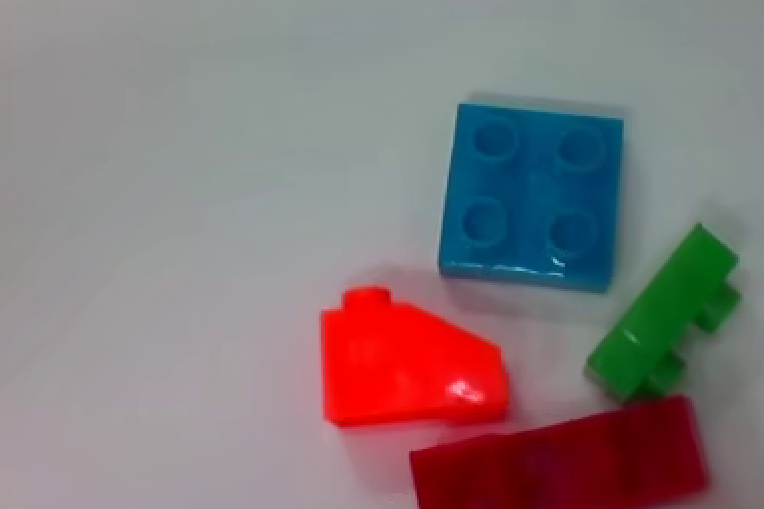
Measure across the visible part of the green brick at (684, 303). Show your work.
True size ≈ 3.2 cm
Endpoints: (612, 395), (729, 248)
Size in the image = √((729 - 612)² + (395 - 248)²) = 188 px
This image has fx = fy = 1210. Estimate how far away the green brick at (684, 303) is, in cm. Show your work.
Distance = focal length × true size / size in the image = 1210 × 3.2 / 188 = 20.6 cm
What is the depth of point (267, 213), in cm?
23.0
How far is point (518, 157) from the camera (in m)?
0.22
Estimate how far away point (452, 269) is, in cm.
21.9
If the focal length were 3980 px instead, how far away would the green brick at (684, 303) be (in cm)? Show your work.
Distance = focal length × true size / size in the image = 3980 × 3.2 / 188 = 67.7 cm
